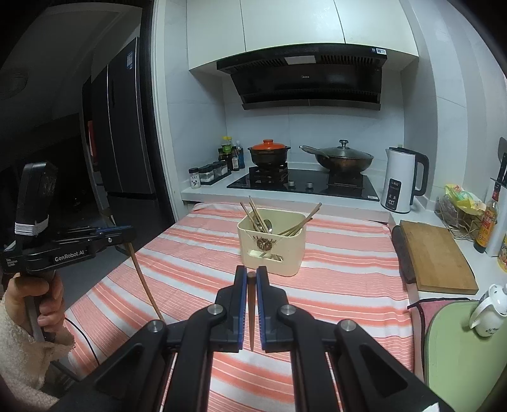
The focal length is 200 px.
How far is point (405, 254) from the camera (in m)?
0.401
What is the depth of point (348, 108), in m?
0.964
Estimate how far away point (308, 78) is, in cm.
84.1
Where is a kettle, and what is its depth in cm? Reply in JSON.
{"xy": [398, 193], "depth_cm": 57.2}
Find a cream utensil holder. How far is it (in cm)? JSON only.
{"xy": [280, 254], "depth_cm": 45.9}
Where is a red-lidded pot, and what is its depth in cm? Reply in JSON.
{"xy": [268, 155], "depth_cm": 99.5}
